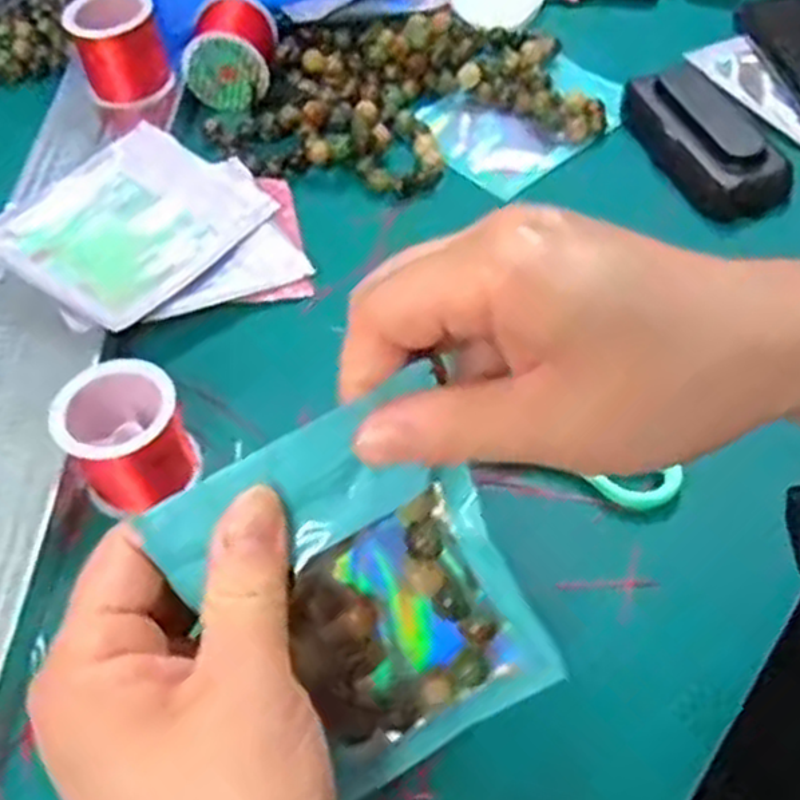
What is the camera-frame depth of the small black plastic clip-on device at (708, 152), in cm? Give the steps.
Edge pixels: (645, 76), (768, 214)
Real size across the view ≈ 9.6 cm
Size in pixels = √((768 - 645)² + (214 - 76)²) = 185 px
Focal length ≈ 960 px
Depth = focal length · real size / size in pixels = 960 · 9.6 / 185 = 49.8 cm
